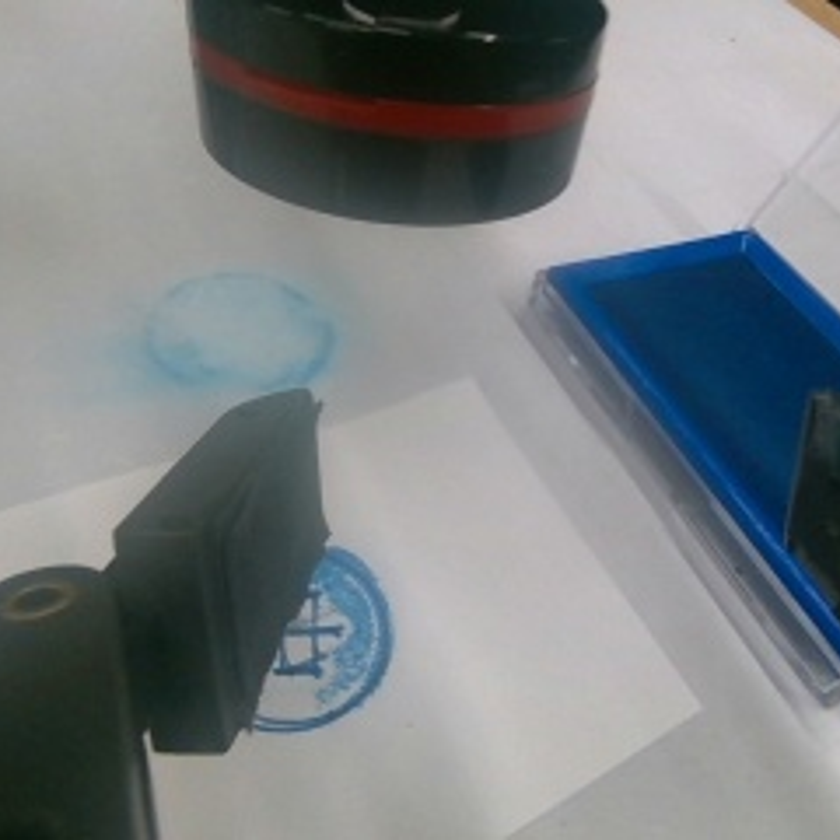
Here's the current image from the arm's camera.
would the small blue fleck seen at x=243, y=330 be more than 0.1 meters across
no
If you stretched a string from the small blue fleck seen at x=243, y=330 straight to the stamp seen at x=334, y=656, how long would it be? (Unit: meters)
0.095 meters
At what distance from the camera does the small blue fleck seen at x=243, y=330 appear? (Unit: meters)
0.205 meters
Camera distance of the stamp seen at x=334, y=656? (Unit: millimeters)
154 millimeters
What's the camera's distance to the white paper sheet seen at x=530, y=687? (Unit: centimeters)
15.9 centimeters
